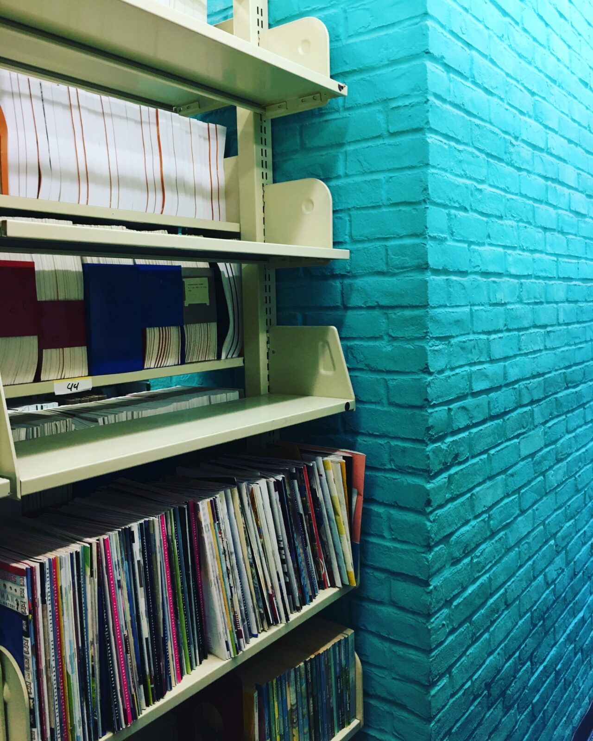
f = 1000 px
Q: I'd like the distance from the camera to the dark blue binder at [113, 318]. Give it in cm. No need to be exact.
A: 211
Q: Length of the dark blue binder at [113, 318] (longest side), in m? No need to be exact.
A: 0.23
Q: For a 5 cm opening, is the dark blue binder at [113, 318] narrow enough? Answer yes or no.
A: no
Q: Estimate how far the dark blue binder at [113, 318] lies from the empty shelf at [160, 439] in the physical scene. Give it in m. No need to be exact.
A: 0.35
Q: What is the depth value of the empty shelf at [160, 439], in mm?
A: 1885
